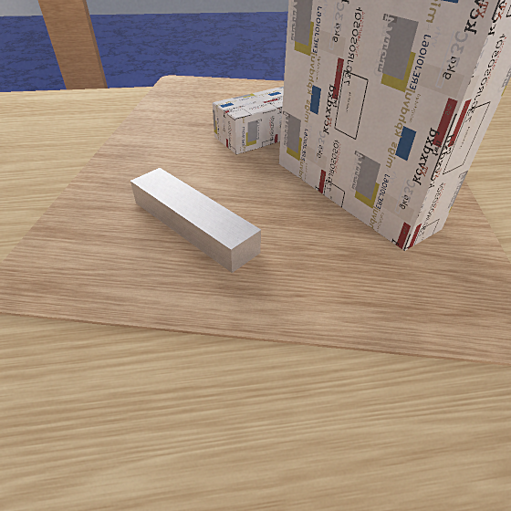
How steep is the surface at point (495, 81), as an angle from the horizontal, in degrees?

roughly 90°

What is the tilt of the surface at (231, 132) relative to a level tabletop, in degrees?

roughly 90°

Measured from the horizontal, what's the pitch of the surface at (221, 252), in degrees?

roughly 90°

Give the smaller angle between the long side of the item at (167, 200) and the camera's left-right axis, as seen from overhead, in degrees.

roughly 44°

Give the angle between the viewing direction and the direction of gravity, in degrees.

roughly 47°

